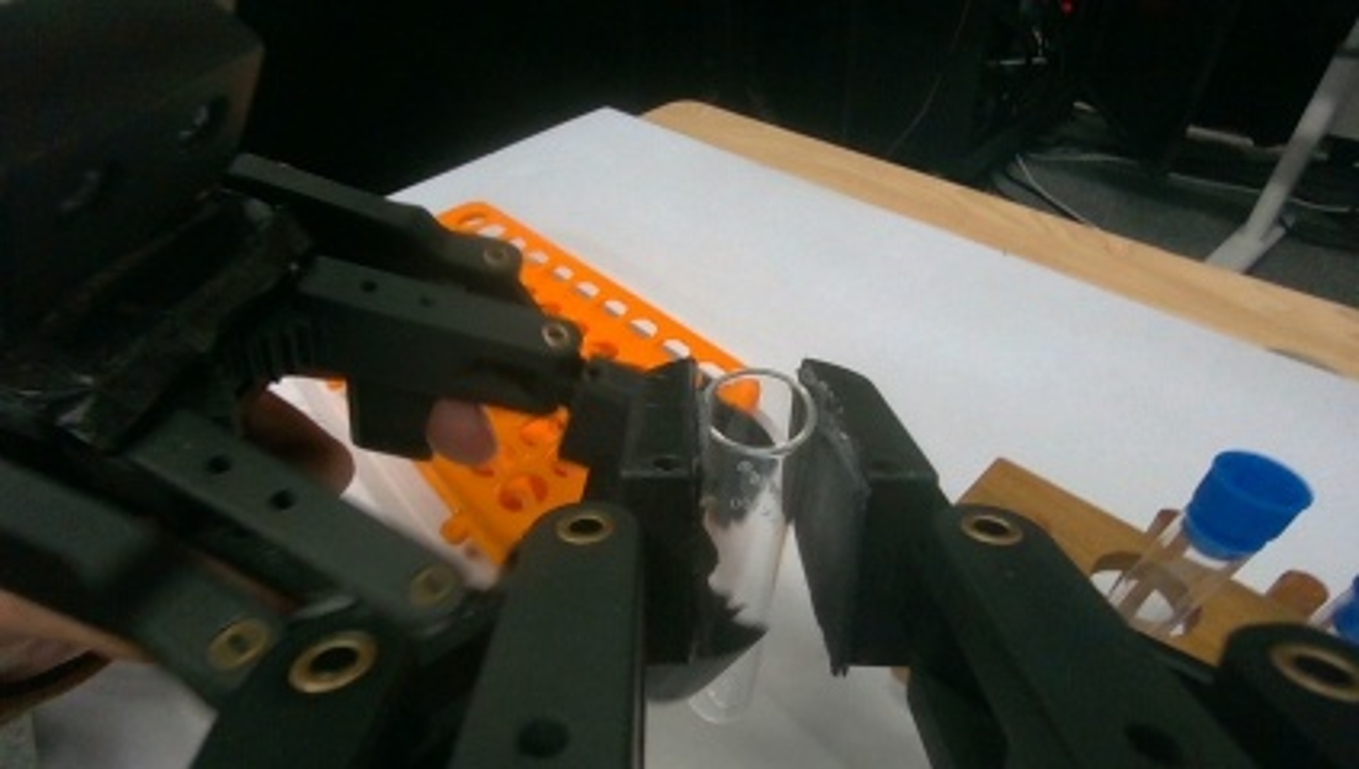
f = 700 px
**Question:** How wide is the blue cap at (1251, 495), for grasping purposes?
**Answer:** 2.2 cm.

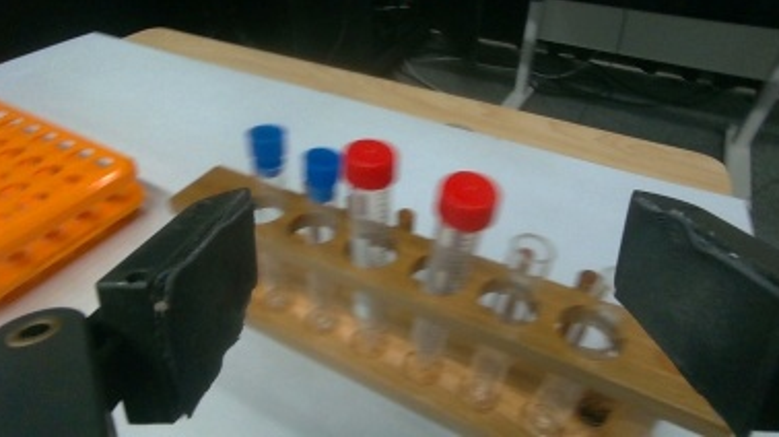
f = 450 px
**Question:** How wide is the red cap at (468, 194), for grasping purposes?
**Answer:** 1.8 cm.

